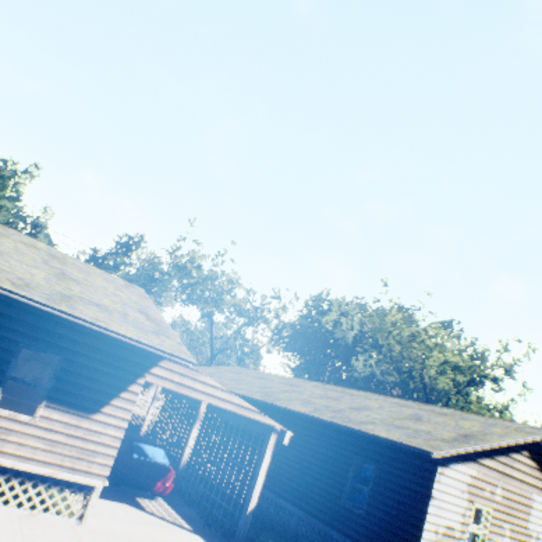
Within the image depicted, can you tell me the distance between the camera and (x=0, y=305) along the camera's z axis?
365 inches

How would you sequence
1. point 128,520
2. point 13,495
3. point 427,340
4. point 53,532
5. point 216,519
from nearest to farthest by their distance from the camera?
point 53,532
point 13,495
point 128,520
point 216,519
point 427,340

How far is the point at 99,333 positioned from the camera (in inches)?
412

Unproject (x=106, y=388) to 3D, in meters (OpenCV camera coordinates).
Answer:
(-4.08, 2.93, 10.43)

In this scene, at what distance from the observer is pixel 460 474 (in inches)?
546

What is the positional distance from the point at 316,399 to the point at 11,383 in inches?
522

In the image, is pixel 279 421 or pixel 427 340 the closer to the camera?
pixel 279 421

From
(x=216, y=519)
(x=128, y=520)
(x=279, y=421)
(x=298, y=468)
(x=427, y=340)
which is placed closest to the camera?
(x=128, y=520)

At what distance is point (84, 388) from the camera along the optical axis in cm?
1013

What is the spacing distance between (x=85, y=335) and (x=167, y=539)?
589 cm

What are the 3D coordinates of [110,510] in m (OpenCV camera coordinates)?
(-4.50, 6.76, 11.62)

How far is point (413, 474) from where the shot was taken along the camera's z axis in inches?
540

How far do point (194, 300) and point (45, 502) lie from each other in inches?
1853

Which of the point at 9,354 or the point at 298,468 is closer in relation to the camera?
the point at 9,354

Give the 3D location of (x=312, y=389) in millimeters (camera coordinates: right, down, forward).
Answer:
(2055, 6264, 23045)

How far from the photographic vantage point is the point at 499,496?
49.0 ft

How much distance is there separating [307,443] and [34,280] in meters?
12.3

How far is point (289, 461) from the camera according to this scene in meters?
17.8

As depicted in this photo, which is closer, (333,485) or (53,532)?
(53,532)

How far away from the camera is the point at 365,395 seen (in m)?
22.1

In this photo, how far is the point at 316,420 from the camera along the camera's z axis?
16.0 metres

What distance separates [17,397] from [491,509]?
18215 millimetres

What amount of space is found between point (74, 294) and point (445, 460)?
1158 cm
